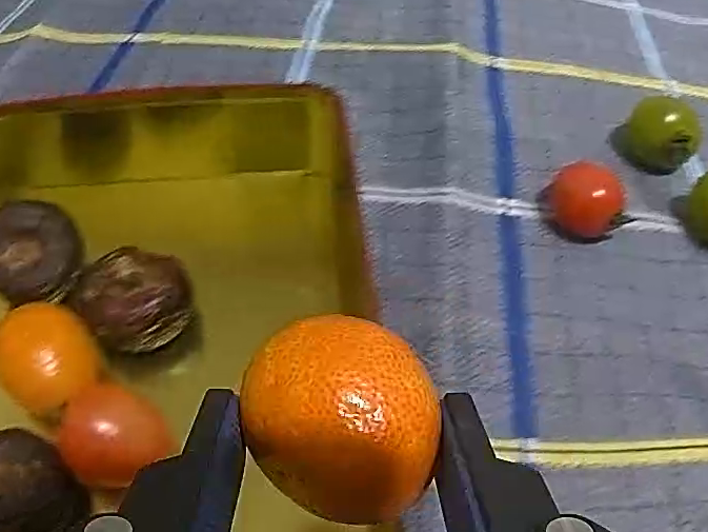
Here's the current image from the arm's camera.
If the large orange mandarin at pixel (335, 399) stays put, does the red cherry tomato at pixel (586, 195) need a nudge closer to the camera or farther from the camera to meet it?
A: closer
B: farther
A

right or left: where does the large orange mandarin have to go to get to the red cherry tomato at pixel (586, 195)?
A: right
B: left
A

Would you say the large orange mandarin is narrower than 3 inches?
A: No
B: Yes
B

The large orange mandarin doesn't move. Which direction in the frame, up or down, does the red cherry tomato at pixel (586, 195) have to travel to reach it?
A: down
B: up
A

